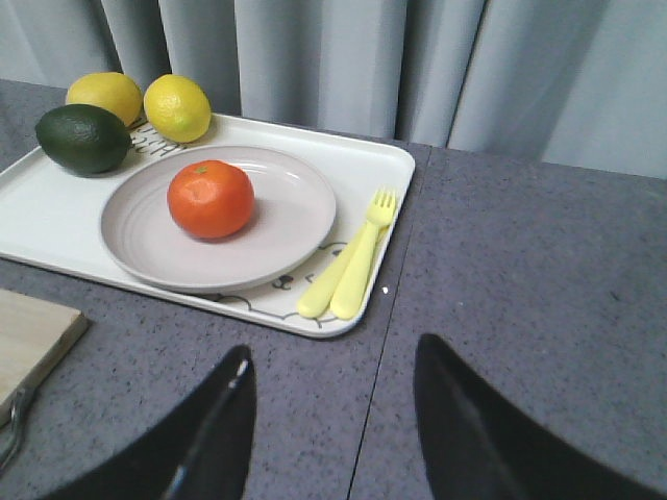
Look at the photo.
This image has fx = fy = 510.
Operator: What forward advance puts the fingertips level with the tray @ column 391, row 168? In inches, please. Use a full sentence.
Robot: In the pointing direction, the distance still to close between the jaws and the tray @ column 391, row 168 is 16.9 in.
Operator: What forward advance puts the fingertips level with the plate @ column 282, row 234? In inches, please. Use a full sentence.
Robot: In the pointing direction, the distance still to close between the jaws and the plate @ column 282, row 234 is 12.9 in.
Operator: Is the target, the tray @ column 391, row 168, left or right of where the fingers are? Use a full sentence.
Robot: With the gripper as reference, the tray @ column 391, row 168 sits to the right.
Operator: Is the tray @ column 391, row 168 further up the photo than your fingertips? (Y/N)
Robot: Y.
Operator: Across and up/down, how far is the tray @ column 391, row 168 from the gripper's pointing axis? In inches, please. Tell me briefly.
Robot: Move 2.5 in right and 1.9 in down.
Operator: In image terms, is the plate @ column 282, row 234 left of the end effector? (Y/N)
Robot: Y.
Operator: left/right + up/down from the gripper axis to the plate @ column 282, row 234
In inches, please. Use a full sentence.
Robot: It's 1.7 in left and 3.3 in down in the gripper's frame.
